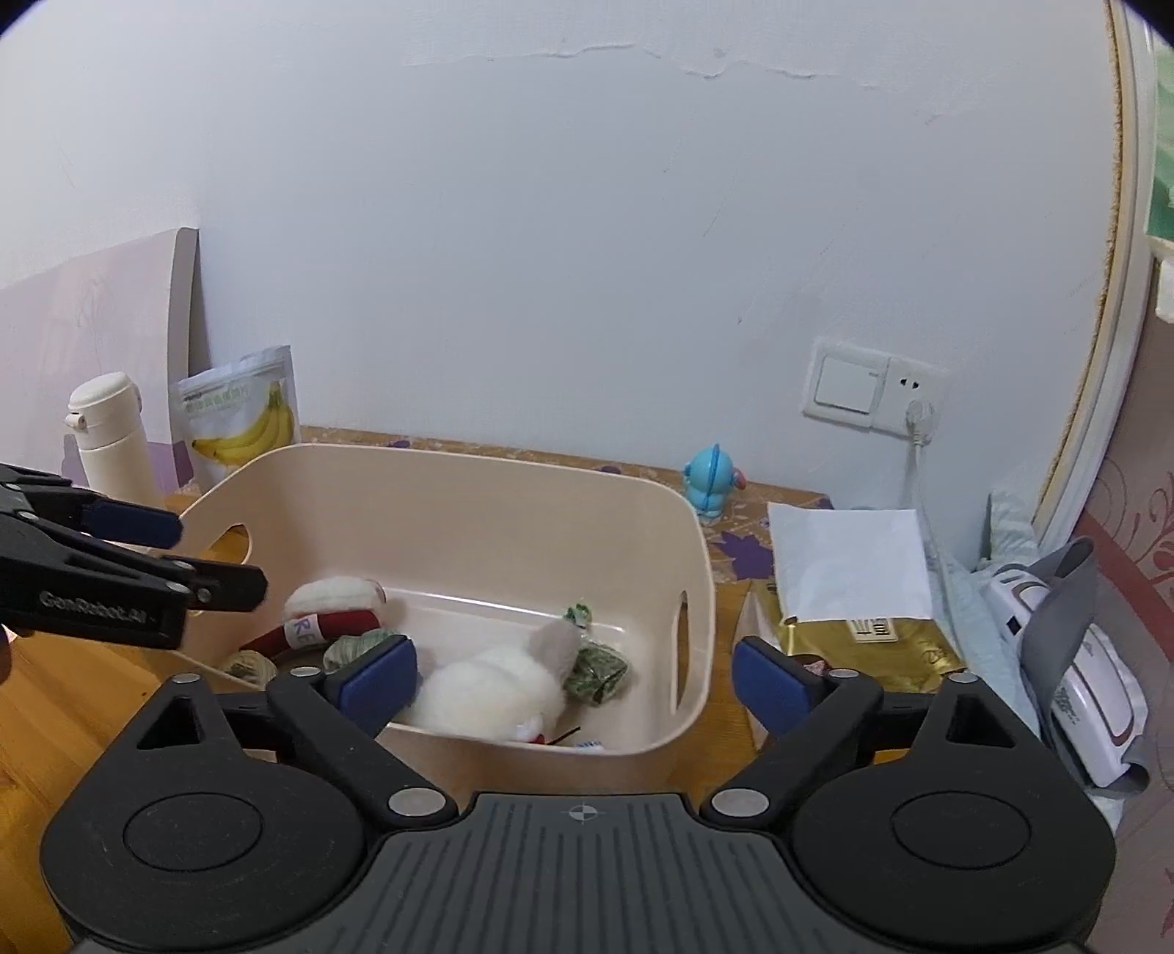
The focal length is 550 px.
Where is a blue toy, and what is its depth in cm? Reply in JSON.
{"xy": [711, 475], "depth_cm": 50.2}
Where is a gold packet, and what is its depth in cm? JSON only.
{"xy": [902, 654], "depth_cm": 28.7}
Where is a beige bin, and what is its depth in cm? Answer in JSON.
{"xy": [478, 548], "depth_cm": 37.4}
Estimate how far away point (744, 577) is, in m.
0.453
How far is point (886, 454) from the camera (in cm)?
57.1
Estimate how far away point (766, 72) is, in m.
0.381
